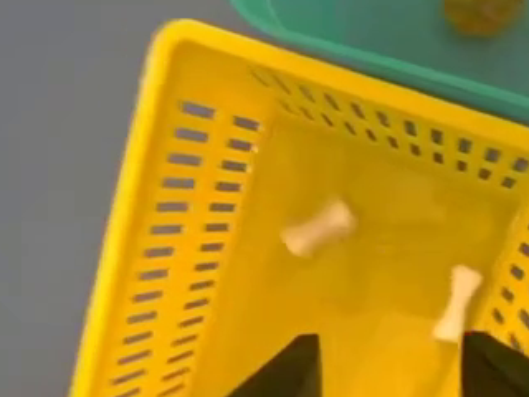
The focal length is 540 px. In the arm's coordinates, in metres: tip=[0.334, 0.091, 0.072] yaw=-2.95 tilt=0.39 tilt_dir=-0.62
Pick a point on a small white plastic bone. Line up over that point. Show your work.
Small white plastic bone: pixel (465, 282)
Where the gripper would land: (426, 313)
Error right in the picture: about 0.012 m
Error up in the picture: about 0.012 m
Picture right, in the arm's axes = (cos(yaw), sin(yaw)) = (cos(-2.95), sin(-2.95)) = (-0.982, -0.190)
Picture up, in the arm's axes = (-sin(yaw), cos(yaw)) = (0.190, -0.982)
Move = error right * picture right + error up * picture up = 0.012 * (-0.982, -0.190) + 0.012 * (0.190, -0.982) = (-0.010, -0.014) m
Target = tip + move = (0.334, 0.091) + (-0.010, -0.014) = (0.324, 0.077) m
Length of the move = sqrt((-0.010)^2 + (-0.014)^2) = 0.017 m
Lined up before the move (within 0.02 m)? 0.017 < 0.02, so yes
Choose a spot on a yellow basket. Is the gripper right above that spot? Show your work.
Yellow basket: pixel (270, 134)
Where the gripper would land: (426, 313)
Error right in the picture: about -0.053 m
Error up in the picture: about 0.060 m
Picture right, in the arm's axes = (cos(yaw), sin(yaw)) = (cos(-2.95), sin(-2.95)) = (-0.982, -0.190)
Picture up, in the arm's axes = (-sin(yaw), cos(yaw)) = (0.190, -0.982)
Move = error right * picture right + error up * picture up = -0.053 * (-0.982, -0.190) + 0.060 * (0.190, -0.982) = (0.063, -0.049) m
Target = tip + move = (0.334, 0.091) + (0.063, -0.049) = (0.397, 0.042) m
Length of the move = sqrt(0.063^2 + (-0.049)^2) = 0.080 m
Lined up (within 0.02 m)? 0.080 >= 0.02, so no
